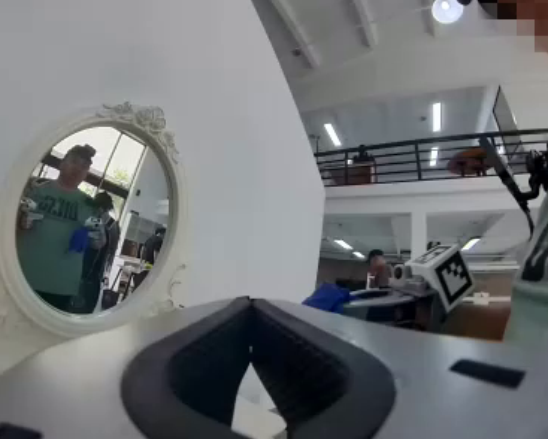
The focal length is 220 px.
How far from the camera would you say the surface at (435, 114) is? No need to be exact. Write numbers in words. -> Four thousand seven hundred eighty-six millimetres
Distance of the surface at (242, 365) from the lens? No need to be exact. Write numbers in words. -> One hundred four millimetres
Depth reading at the surface at (42, 136)? No need to be exact. Write numbers in words. -> Three hundred forty-five millimetres
Which lies at the greater depth: the surface at (215, 129) or the surface at (294, 245)? -> The surface at (294, 245)
How far is it from the surface at (215, 129) over to the surface at (435, 114)? No need to be exact. Write numbers in words. -> Six thousand two hundred sixty-six millimetres
Which one is deeper in the image, the surface at (260, 253) or the surface at (175, 265)? -> The surface at (260, 253)
Taking depth into account, what's the distance between the surface at (260, 253) and the surface at (42, 136)? No need to be exact. Write numbers in words. -> One thousand fifty-three millimetres
